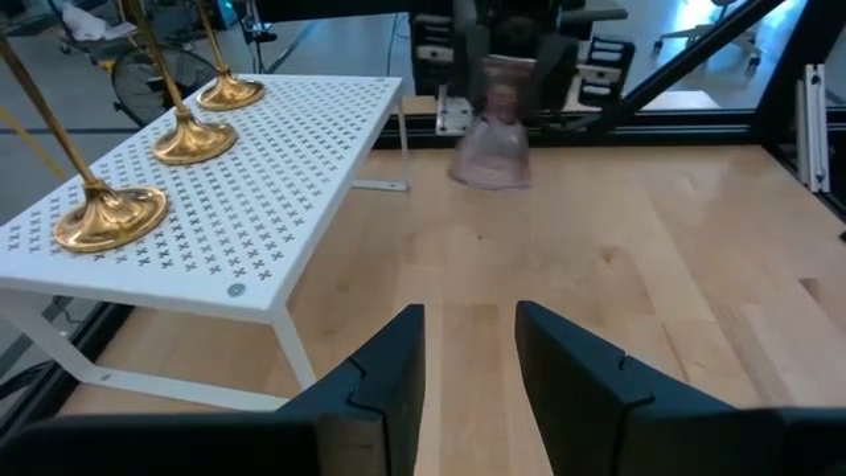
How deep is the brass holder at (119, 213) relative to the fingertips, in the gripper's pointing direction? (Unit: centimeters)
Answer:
16.4 cm
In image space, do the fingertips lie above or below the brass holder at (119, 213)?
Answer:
below
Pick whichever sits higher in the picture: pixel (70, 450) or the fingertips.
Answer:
the fingertips
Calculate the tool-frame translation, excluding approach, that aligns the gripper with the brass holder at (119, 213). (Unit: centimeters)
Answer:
left by 20.7 cm and down by 2.0 cm
